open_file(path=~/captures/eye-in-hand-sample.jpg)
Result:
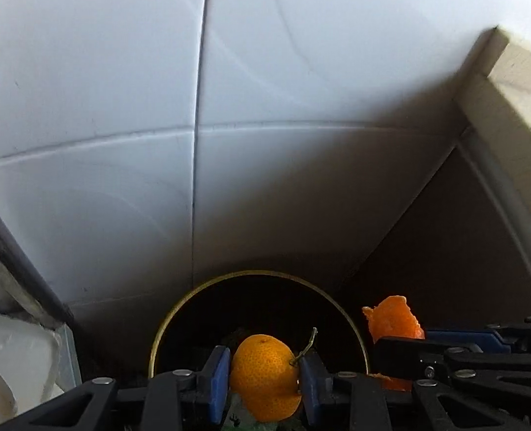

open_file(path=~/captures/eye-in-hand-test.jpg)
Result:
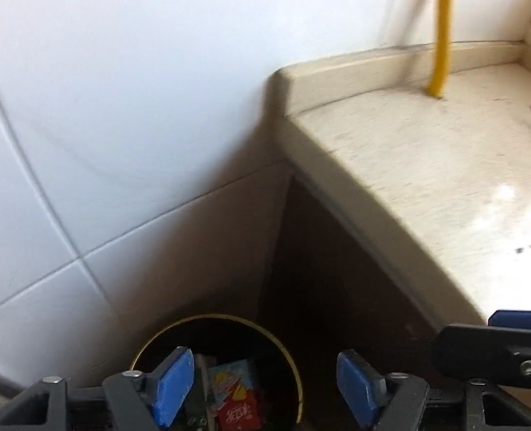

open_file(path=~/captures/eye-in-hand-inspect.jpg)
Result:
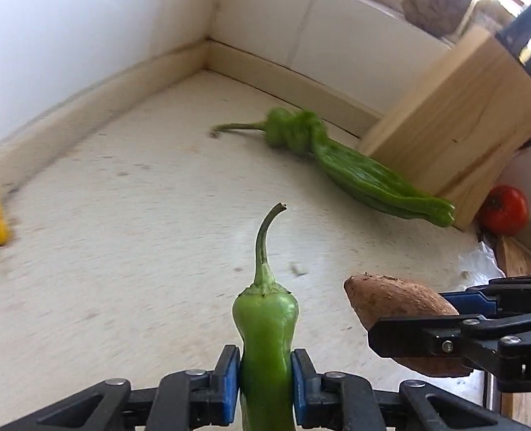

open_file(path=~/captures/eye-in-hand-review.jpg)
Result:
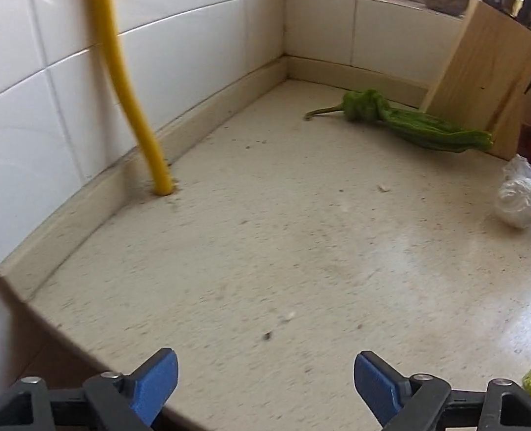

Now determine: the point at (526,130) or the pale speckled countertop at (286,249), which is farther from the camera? The point at (526,130) is deeper.
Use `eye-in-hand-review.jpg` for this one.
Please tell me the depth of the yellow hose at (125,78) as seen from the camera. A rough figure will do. 12 inches, roughly.
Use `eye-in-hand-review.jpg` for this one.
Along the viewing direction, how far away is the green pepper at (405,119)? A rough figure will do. 18 inches.
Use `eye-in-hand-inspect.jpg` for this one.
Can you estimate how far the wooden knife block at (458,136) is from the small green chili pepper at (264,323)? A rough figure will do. They're about 13 inches apart.
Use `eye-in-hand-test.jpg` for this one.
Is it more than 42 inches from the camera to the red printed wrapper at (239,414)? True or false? false
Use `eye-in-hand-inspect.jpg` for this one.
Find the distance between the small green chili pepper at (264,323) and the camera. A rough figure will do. The camera is 5 inches from the small green chili pepper at (264,323).
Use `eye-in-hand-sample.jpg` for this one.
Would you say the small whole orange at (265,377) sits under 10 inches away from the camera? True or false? true
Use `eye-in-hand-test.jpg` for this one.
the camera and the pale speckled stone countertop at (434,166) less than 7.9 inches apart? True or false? false
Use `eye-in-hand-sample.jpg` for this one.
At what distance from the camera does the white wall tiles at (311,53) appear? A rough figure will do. I'd say 8 inches.
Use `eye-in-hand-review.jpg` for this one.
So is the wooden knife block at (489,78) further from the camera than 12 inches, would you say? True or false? true
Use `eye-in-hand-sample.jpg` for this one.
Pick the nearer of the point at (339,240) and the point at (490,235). The point at (490,235) is closer to the camera.
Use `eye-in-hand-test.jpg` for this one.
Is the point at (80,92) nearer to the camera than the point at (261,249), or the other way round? I'd say the point at (80,92).
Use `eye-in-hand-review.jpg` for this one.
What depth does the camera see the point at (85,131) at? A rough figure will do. It's roughly 12 inches from the lens.
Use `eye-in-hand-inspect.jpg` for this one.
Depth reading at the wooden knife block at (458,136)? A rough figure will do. I'd estimate 13 inches.
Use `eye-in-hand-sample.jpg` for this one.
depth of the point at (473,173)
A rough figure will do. Depth: 11 inches.
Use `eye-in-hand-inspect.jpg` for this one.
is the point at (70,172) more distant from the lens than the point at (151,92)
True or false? false
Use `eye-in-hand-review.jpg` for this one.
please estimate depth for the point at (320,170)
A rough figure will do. Roughly 16 inches.
